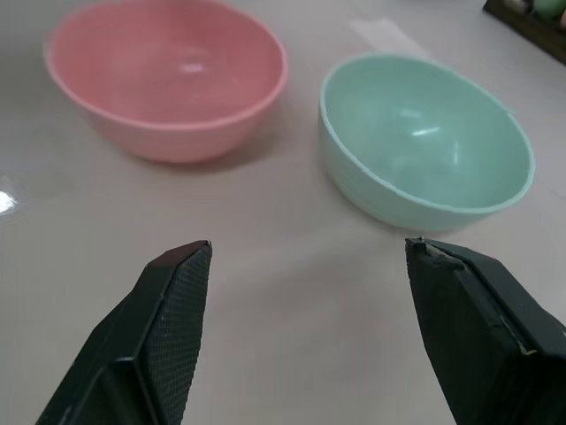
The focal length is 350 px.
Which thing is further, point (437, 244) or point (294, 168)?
point (294, 168)

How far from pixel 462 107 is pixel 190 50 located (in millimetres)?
209

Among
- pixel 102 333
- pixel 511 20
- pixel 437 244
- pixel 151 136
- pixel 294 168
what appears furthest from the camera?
pixel 511 20

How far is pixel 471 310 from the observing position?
6.6 centimetres

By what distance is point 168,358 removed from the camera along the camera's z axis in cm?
6.6

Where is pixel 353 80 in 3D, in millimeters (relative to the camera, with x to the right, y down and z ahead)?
(50, -87, 229)

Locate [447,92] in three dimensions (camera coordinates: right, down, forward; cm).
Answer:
(12.1, -8.6, 24.7)

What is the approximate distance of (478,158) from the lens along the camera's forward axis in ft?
0.811

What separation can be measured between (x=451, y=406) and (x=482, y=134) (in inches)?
8.88

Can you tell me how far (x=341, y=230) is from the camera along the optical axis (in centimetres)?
22.3

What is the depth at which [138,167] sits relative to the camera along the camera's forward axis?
22.2cm

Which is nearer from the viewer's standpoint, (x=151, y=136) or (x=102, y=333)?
(x=102, y=333)

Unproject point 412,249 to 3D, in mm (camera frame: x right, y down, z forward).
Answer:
(37, 10, 97)

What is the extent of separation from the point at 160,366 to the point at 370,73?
0.749ft

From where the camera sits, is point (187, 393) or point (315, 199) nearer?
point (187, 393)

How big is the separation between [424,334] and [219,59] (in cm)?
25.1

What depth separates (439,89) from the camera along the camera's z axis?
0.247m

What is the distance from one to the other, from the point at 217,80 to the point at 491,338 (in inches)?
10.10

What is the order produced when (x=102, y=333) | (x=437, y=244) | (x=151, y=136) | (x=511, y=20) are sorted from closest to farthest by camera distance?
(x=102, y=333), (x=437, y=244), (x=151, y=136), (x=511, y=20)

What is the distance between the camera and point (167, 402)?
6.4 cm

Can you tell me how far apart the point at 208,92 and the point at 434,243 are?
220mm

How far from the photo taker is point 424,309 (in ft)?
0.284

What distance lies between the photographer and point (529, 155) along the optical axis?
0.207 metres
